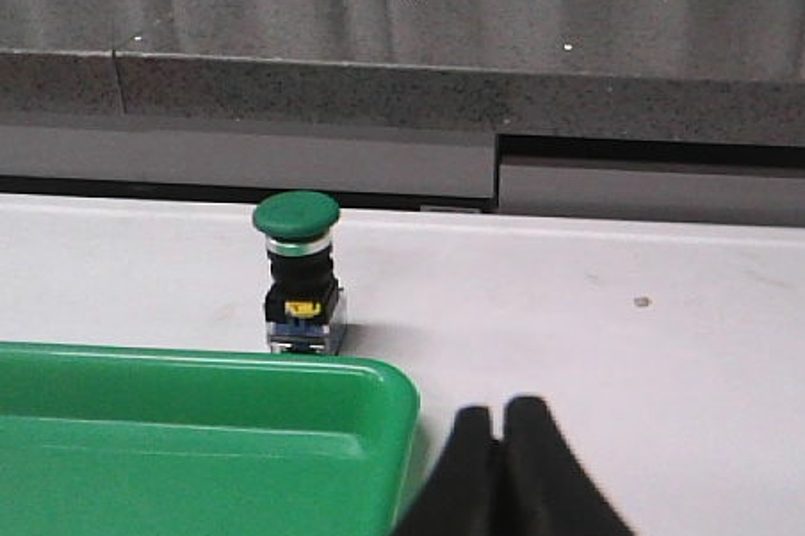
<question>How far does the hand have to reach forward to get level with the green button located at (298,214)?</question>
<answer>266 millimeters.</answer>
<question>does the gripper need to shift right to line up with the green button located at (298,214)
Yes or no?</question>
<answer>no</answer>
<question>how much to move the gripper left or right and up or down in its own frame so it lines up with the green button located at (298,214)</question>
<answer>91 millimeters to the left, 59 millimeters down.</answer>
